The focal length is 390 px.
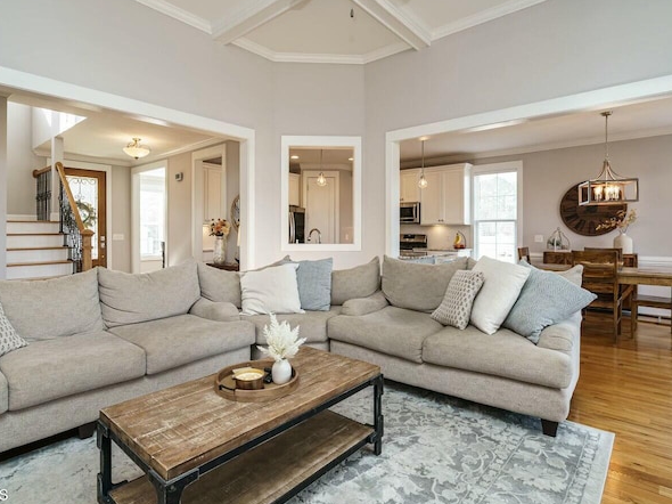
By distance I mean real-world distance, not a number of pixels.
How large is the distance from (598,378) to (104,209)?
8.35 m

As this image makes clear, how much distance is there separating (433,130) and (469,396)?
108 inches

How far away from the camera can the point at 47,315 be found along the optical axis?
2564 millimetres

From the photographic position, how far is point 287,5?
10.8 feet

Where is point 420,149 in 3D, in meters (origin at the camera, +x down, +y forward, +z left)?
(-1.87, 7.21, -1.55)

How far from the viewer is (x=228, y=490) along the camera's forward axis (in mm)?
1603

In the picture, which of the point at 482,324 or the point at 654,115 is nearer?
the point at 482,324

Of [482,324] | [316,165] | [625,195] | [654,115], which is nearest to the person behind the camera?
[482,324]

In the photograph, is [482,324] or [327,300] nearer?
[482,324]

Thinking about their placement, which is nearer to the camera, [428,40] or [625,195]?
[428,40]

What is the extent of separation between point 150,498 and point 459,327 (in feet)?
7.00

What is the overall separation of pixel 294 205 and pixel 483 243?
3780mm

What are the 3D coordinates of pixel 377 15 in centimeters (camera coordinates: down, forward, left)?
(-210, 348, -37)

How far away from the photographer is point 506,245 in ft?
23.9

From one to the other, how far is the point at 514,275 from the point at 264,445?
6.66 ft

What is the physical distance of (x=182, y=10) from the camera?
3635mm

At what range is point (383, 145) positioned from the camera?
4.62 m

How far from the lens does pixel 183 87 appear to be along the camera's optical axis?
379 cm

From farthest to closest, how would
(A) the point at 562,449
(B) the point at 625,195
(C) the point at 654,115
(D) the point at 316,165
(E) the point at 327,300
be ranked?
1. (D) the point at 316,165
2. (B) the point at 625,195
3. (C) the point at 654,115
4. (E) the point at 327,300
5. (A) the point at 562,449

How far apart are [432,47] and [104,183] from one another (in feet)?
22.3

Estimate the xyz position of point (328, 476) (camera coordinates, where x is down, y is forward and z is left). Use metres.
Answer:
(1.09, 1.94, 0.04)

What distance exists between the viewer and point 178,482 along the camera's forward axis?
4.14ft

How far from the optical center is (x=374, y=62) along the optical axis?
462 centimetres
